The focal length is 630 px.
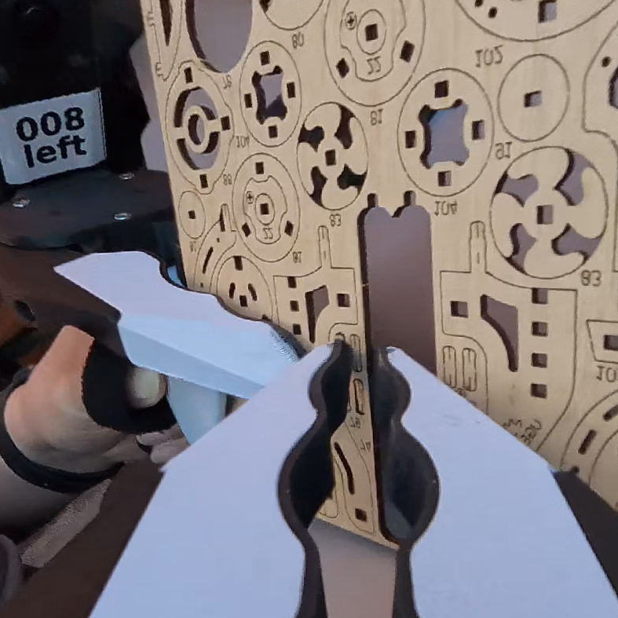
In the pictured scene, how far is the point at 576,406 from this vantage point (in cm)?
11.2

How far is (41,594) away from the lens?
0.075m

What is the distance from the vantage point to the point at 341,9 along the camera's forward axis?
13.2 centimetres

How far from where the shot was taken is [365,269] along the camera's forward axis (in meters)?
0.142

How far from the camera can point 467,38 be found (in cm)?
11.6

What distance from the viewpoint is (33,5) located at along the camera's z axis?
21.9 cm

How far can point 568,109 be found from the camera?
0.106 meters

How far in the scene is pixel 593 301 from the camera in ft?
0.352
